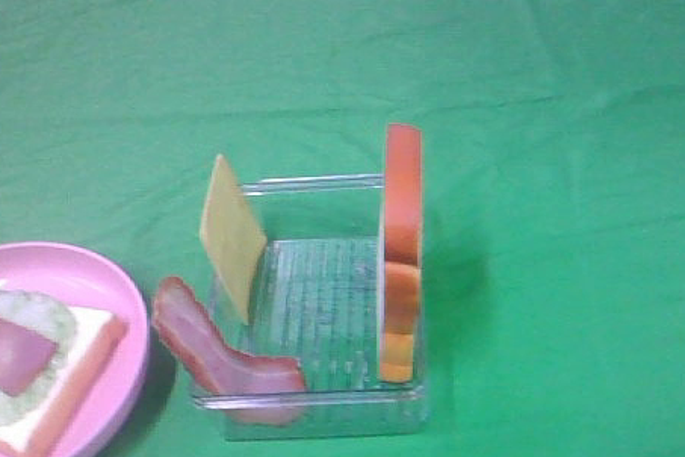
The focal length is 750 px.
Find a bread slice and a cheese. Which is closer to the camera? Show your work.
Bread slice: at (30, 438), depth ≈ 43.9 cm
Cheese: at (232, 236), depth ≈ 50.6 cm
Compare the depths: 43.9 < 50.6
Closer: bread slice
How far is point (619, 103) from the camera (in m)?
0.637
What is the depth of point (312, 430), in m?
0.447
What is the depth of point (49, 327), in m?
0.485
